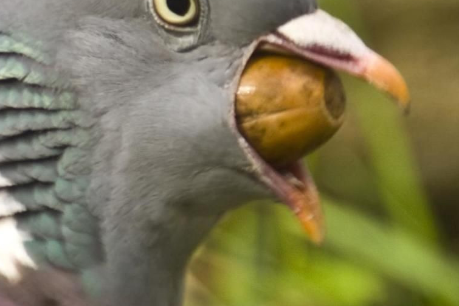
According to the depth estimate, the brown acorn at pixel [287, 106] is 0.260 meters from the camera.
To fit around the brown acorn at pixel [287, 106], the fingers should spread 0.017 meters.
